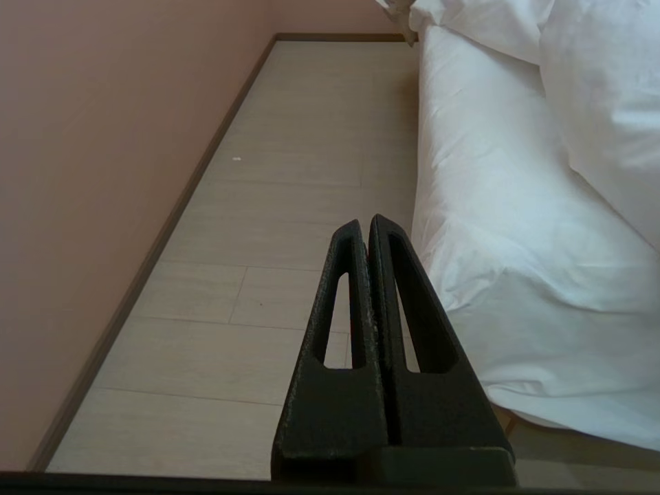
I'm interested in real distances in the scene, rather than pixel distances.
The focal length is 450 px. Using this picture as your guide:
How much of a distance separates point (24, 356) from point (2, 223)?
23.7cm

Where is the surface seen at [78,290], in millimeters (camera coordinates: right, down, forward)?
(-515, 88, 904)

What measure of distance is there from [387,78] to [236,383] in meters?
1.752

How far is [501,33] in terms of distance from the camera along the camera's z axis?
31.17 inches

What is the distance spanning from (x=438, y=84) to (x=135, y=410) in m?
0.876

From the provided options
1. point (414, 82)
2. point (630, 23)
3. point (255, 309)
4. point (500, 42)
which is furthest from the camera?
point (414, 82)

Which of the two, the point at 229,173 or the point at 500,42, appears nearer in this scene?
the point at 500,42

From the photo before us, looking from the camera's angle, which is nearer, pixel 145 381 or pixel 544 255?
pixel 544 255

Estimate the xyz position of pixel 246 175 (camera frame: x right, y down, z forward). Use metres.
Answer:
(-0.295, -0.254, 1.585)

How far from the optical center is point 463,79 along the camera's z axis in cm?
76.8

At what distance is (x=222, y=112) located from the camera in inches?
67.68

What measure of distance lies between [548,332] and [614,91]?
0.282 metres

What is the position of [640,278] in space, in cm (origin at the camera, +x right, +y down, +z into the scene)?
(33.2, 3.3, 47.4)

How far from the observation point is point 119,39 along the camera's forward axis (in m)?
0.998

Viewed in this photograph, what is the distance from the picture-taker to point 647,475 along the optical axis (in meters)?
0.784

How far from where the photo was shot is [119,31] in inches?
39.20

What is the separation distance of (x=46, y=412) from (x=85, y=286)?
253 millimetres

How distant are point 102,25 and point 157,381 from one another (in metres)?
0.767

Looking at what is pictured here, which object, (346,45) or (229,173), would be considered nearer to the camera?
(229,173)

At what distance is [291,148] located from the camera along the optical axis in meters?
1.724

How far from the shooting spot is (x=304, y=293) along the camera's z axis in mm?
1181

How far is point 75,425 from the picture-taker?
88.6cm

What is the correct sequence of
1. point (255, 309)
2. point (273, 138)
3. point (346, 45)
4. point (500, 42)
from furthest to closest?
1. point (346, 45)
2. point (273, 138)
3. point (255, 309)
4. point (500, 42)
